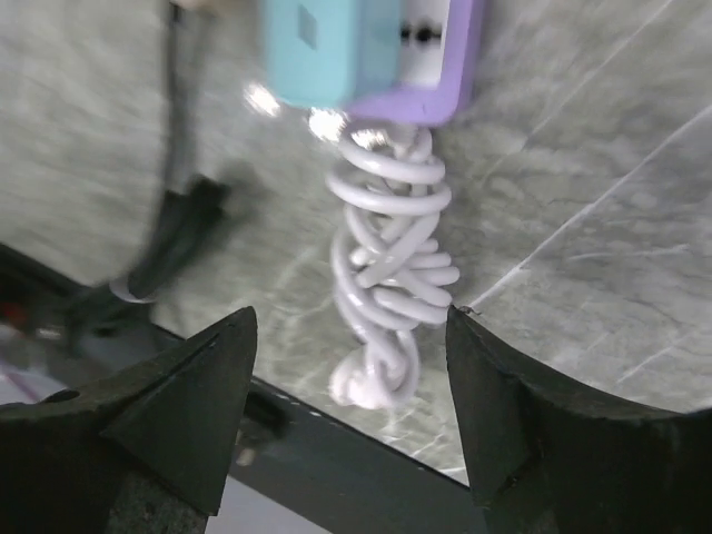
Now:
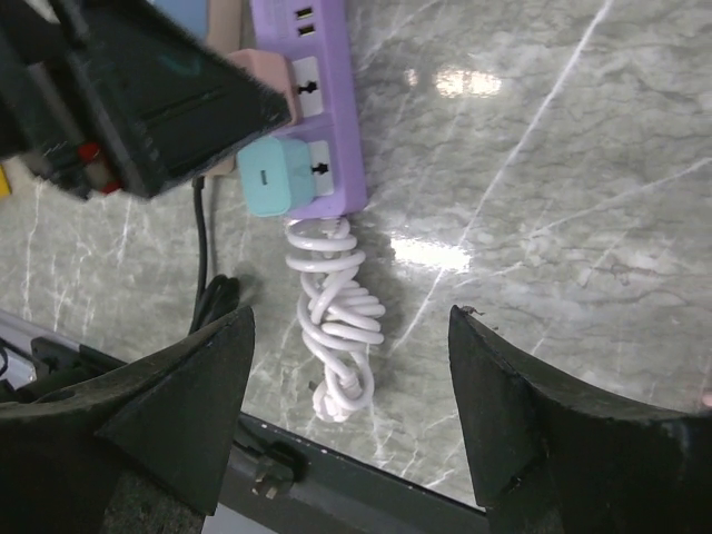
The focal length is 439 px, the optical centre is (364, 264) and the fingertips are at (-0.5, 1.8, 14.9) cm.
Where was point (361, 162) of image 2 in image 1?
[478, 37]
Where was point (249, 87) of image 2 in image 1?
out of view
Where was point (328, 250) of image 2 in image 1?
[397, 179]
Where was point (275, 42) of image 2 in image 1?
out of view
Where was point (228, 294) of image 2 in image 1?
[209, 212]
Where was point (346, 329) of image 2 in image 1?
[403, 301]
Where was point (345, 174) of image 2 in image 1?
[465, 53]
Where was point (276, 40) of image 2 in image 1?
out of view
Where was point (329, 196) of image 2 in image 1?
[428, 87]
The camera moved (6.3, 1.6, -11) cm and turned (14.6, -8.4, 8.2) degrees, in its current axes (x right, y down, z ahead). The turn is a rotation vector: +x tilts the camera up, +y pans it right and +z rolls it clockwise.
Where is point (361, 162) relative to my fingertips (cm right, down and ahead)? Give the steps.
Same point in image 1: (478, 37)
Lens distortion: small
Corrected for the turn = (478, 37) rotated by (-14.6, 8.4, -8.2) degrees = (510, 141)
Parallax in x = 510 - 361 = 149 px
Pixels from centre = 510 - 364 = 146 px
Depth = (focal length × move right - pixels from centre × move ahead) / parallax = (439 × 6.3 - 146 × (-11)) / 149 = (2765.7 - (-1606)) / 149 = 4371.7 / 149 = 29.3 cm
Right of the camera = (x - centre x) × depth / focal length = (361 - 364) × 29.3 / 439 = -0.2 cm
Down from the camera = (y - centre y) × depth / focal length = (162 - 264) × 29.3 / 439 = -6.8 cm
Offset = (right, down, depth) - fingertips = (-0.2, -6.8, 29.3) - (-0.5, 1.8, 14.9) = (0.3, -8.6, 14.4) cm
Between the fingers? no
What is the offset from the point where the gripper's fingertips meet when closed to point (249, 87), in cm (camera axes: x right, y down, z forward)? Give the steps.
Same point in image 1: out of view, so can't triangulate
Estimated depth ≈ 18.8 cm
Right of the camera = (x - centre x) × depth / focal length = (249 - 364) × 18.8 / 439 = -4.9 cm
Down from the camera = (y - centre y) × depth / focal length = (87 - 264) × 18.8 / 439 = -7.6 cm
Offset = (right, down, depth) - fingertips = (-4.9, -7.6, 18.8) - (-0.5, 1.8, 14.9) = (-4.4, -9.4, 3.9) cm
Between the fingers? no
